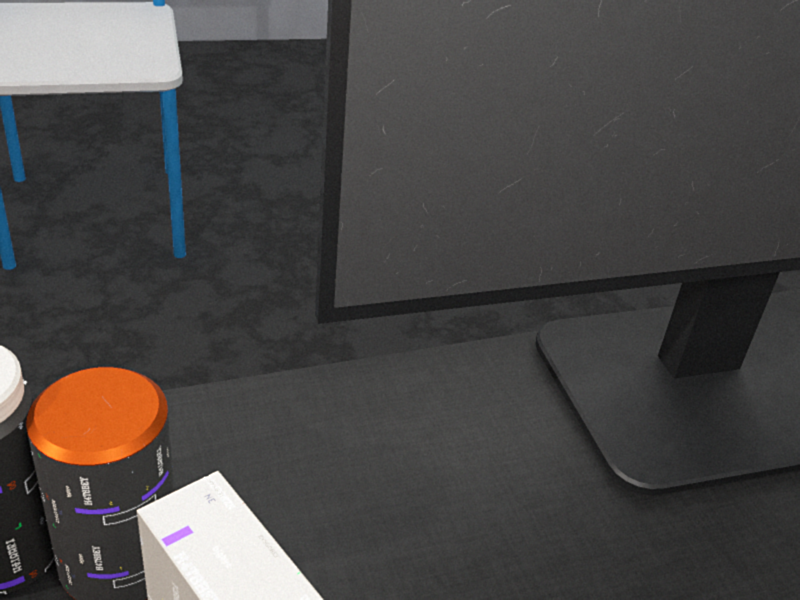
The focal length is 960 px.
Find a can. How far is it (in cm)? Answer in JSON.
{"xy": [100, 475], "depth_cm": 45.0}
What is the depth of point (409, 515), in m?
0.586
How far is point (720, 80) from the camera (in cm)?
52.5
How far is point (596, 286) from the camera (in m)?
0.598
